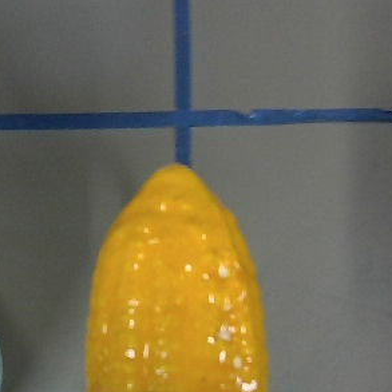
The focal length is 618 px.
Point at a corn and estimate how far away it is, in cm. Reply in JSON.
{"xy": [178, 378], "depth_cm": 12.5}
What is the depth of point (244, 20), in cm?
37.3
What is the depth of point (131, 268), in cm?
13.2
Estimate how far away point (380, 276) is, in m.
0.379
